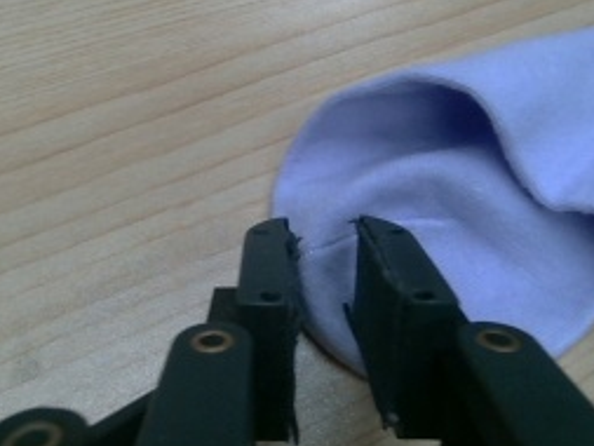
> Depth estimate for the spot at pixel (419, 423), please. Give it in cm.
7.5 cm.
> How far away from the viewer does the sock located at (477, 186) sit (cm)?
Roughly 9.6 cm from the viewpoint.
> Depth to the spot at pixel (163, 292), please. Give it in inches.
4.4 in or so.
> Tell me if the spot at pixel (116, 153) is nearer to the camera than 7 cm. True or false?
false
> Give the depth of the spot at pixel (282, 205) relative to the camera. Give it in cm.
It's about 10.7 cm away.
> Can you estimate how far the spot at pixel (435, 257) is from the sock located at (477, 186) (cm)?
It comes to 1.5 cm.
